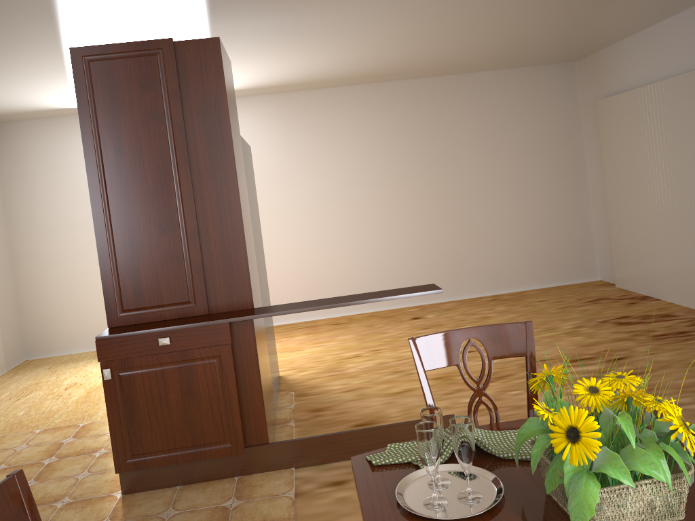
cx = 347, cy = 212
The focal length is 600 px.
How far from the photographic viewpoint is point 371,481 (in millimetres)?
1216

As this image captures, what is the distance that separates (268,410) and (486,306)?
11.3 ft

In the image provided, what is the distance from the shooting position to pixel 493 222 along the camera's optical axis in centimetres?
663

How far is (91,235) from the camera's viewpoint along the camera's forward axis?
625cm

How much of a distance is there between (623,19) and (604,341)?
8.46ft

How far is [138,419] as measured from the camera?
286 centimetres

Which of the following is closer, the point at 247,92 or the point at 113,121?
the point at 113,121

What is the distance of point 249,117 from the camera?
636 centimetres

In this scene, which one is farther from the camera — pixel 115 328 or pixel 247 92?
pixel 247 92

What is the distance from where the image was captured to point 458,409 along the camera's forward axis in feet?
11.5

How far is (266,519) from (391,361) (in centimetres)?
217

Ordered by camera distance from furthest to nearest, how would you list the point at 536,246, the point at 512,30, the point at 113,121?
the point at 536,246 → the point at 512,30 → the point at 113,121

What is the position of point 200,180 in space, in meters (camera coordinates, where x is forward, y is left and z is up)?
(3.04, 0.74, 0.16)

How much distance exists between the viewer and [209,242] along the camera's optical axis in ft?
10.0

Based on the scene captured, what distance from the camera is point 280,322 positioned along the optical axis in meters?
6.45

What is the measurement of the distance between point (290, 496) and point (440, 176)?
4384 millimetres

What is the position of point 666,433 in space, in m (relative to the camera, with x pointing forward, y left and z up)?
(1.00, -0.53, -0.37)

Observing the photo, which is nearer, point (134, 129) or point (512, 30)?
point (134, 129)

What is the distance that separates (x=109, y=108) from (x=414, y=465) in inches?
94.3

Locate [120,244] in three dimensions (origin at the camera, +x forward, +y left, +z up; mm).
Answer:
(2992, 1132, -160)

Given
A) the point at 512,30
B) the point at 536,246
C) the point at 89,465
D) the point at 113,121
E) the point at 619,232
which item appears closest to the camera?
the point at 113,121

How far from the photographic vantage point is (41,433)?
3.92 meters

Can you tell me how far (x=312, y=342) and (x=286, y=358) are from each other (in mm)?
487
